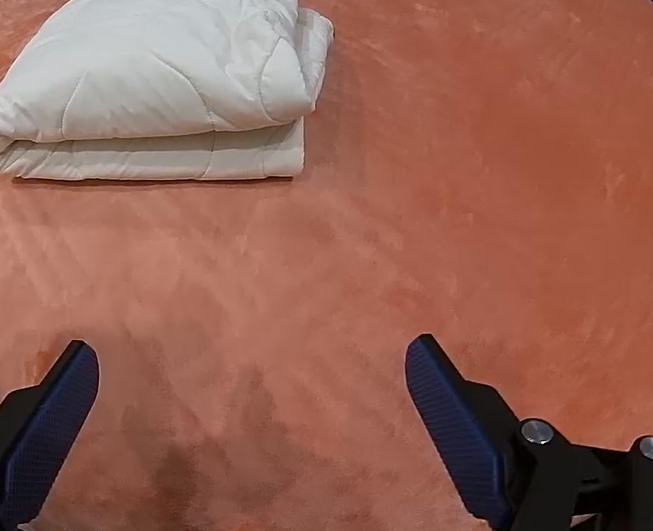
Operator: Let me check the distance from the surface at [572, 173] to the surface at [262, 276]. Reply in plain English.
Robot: The straight-line distance between the surface at [572, 173] and the surface at [262, 276] is 28.8cm.
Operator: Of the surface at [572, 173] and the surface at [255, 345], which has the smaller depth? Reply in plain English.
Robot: Between the surface at [572, 173] and the surface at [255, 345], the one that comes first in depth is the surface at [255, 345].
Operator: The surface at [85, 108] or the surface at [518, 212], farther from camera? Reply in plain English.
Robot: Checking the surface at [85, 108] against the surface at [518, 212], the farther from the camera turns out to be the surface at [518, 212].
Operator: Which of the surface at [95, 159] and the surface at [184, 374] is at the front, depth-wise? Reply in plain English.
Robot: Comparing the surface at [95, 159] and the surface at [184, 374], the smaller distance from the camera belongs to the surface at [184, 374].
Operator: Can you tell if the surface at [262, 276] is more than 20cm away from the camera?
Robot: Yes
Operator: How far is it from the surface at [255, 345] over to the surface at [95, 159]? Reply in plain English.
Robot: The estimated distance from the surface at [95, 159] to the surface at [255, 345] is 17.8cm.
